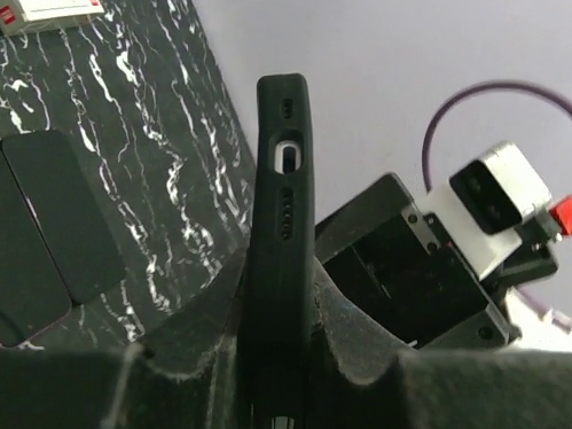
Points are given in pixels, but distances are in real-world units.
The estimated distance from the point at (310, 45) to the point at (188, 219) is 35 cm.
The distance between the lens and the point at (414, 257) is 29 cm.
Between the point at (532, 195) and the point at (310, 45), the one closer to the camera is the point at (532, 195).
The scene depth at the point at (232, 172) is 72 cm.
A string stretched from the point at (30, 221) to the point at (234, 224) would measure 33 cm.
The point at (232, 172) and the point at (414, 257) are 46 cm apart.
